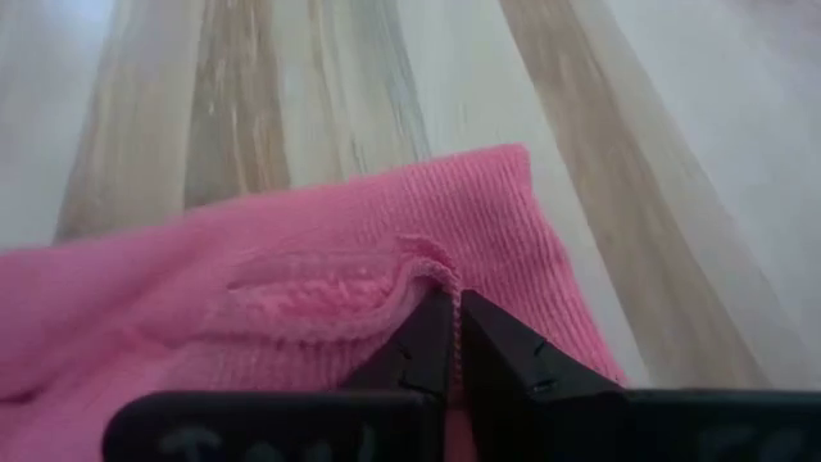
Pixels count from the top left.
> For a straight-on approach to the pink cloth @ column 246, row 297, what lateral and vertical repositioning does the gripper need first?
54 mm left and 2 mm up
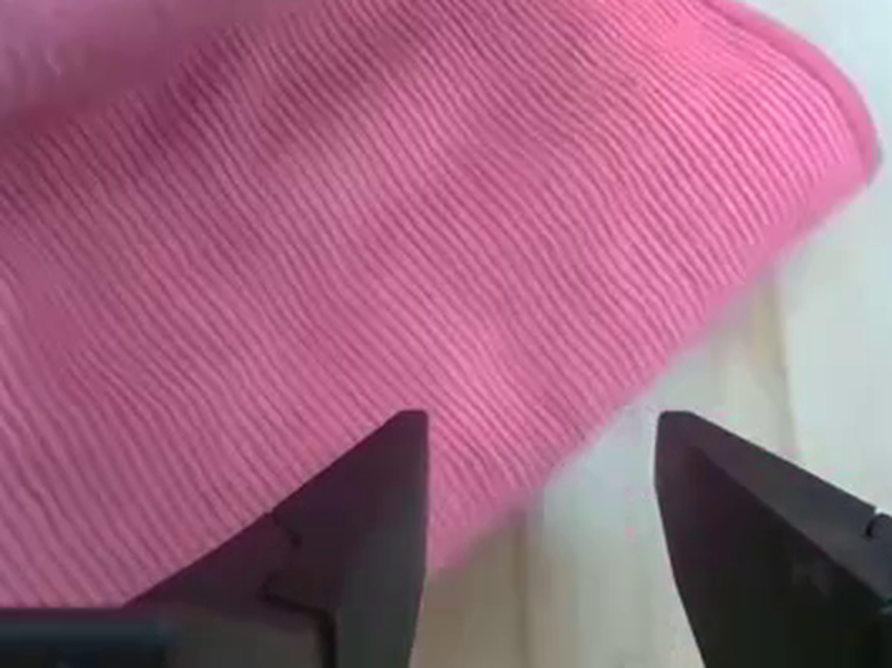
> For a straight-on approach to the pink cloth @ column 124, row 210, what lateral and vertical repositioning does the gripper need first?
63 mm left and 24 mm up
